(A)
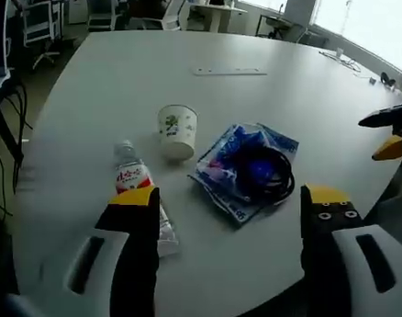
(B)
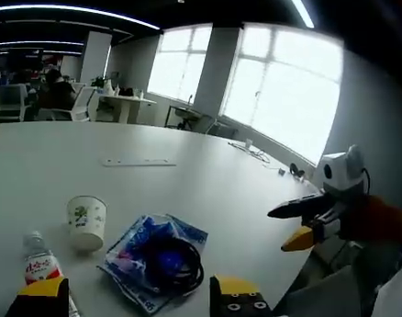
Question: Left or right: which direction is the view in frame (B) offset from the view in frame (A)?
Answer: Right.

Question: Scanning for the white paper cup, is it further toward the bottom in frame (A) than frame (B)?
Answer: No.

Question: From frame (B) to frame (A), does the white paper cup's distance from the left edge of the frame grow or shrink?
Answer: Grow.

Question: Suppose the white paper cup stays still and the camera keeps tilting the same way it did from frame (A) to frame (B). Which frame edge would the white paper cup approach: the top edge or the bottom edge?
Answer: The bottom edge.

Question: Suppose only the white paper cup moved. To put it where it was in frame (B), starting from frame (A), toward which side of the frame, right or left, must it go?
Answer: Left.

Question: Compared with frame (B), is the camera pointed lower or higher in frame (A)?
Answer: Lower.

